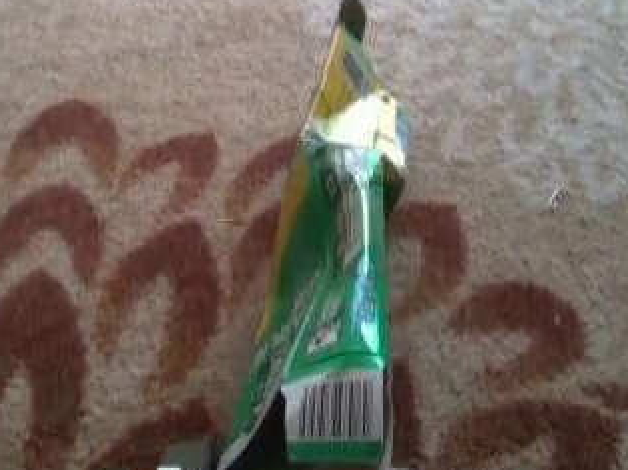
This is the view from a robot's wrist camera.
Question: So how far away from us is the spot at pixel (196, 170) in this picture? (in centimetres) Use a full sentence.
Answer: The estimated depth of the spot at pixel (196, 170) from the camera is 32.5 centimetres.

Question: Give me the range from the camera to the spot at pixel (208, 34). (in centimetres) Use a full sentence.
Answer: In this image, the depth of the spot at pixel (208, 34) is roughly 41.9 centimetres.

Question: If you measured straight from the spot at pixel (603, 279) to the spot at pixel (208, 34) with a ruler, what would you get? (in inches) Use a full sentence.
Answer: Going straight from the spot at pixel (603, 279) to the spot at pixel (208, 34) covers 10.0 inches.

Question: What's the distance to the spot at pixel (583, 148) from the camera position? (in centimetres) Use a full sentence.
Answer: The distance from the camera to the spot at pixel (583, 148) is 37.4 centimetres.

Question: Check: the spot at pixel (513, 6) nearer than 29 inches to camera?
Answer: yep

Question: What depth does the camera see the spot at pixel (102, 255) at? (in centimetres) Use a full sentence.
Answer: The spot at pixel (102, 255) appears at a camera distance of 27.8 centimetres.

